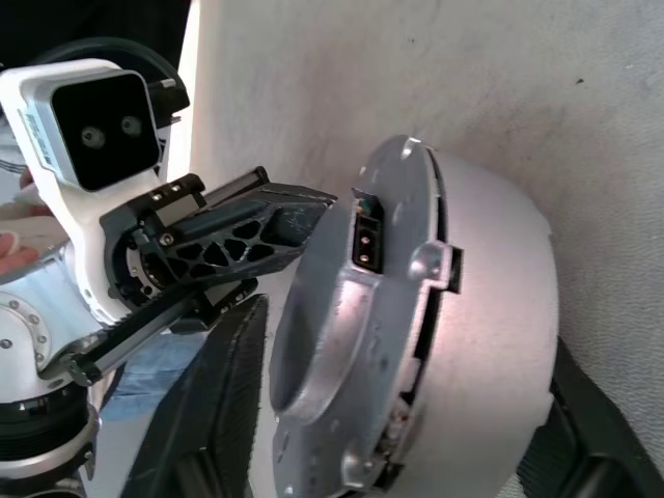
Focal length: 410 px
checking depth order, the spot at pixel (620, 216) or the spot at pixel (440, 106) nearer the camera?
spot at pixel (620, 216)
Which object lies further away from the lens, the spot at pixel (163, 90) or the spot at pixel (255, 348)?
spot at pixel (163, 90)
What's the distance to the spot at pixel (214, 457) from the camera position in centimetres? Leave out the unit.
6.3
What depth does the camera see the spot at pixel (351, 197) at in centimetres? Leave out the unit.
9.0
the depth at the spot at pixel (157, 331) in centimetres? Leave out the unit.
13.9
How long would a straight line from the spot at pixel (255, 348) to the spot at pixel (620, 216) be in centimetres? Leave out the unit.
8.7
